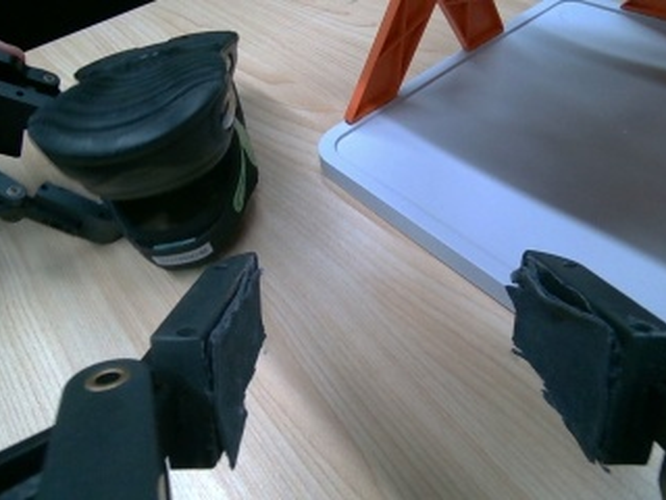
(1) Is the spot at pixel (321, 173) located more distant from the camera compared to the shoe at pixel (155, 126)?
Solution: yes
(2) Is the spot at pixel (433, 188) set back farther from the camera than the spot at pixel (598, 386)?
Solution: yes
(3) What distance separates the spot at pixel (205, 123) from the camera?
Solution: That's 189 mm.
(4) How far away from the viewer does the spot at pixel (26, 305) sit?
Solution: Approximately 225 mm.
